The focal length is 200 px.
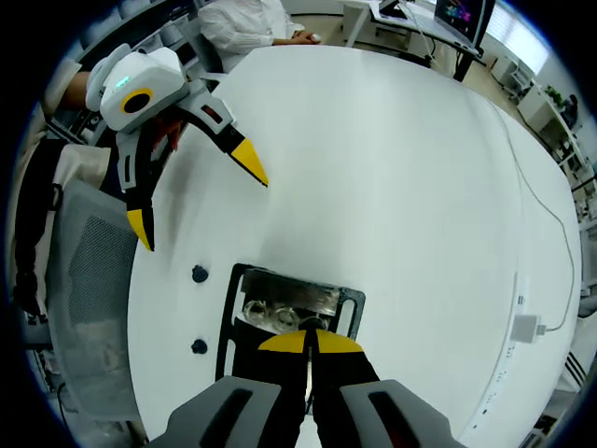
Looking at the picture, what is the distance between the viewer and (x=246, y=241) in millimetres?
205

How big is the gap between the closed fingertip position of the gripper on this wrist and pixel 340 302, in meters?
0.064

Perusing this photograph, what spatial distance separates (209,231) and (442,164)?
313 mm

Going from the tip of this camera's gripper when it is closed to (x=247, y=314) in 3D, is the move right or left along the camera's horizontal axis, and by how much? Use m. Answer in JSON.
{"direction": "left", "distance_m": 0.051}

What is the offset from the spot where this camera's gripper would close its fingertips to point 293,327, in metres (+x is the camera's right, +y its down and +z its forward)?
(-0.015, 0.005, 0.011)

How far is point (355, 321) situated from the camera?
0.579ft

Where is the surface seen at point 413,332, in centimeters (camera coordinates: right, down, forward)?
(11.4, 10.2, 17.3)

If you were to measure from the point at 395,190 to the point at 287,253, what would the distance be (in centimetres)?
14.0

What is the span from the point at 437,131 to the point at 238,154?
0.286 metres

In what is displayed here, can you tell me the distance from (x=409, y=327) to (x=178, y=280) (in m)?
0.270

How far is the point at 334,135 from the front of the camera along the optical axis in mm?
228

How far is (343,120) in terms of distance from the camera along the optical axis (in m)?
0.233

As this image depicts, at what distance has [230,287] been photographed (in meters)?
0.192

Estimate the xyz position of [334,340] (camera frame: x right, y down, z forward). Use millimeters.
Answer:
(14, 54, 94)

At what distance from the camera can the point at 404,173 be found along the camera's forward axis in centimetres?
21.1

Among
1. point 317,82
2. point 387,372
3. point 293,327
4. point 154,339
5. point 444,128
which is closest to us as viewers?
point 293,327

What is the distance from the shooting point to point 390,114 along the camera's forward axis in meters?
0.233

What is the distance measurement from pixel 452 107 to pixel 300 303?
418 mm

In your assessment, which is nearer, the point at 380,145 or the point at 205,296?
the point at 205,296

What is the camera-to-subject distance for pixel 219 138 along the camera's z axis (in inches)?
5.77

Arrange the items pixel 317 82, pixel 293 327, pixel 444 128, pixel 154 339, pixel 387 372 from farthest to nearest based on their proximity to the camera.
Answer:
pixel 317 82 > pixel 444 128 > pixel 154 339 > pixel 387 372 > pixel 293 327

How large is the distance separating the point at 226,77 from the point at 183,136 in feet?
0.581

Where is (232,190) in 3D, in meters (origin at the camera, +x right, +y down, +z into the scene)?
(-0.090, -0.056, 0.220)

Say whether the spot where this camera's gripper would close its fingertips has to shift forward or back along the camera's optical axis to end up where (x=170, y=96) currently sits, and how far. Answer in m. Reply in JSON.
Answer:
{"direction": "back", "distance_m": 0.023}

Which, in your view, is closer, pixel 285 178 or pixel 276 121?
pixel 285 178

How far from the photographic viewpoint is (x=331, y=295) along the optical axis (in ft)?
0.483

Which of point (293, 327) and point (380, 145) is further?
point (380, 145)
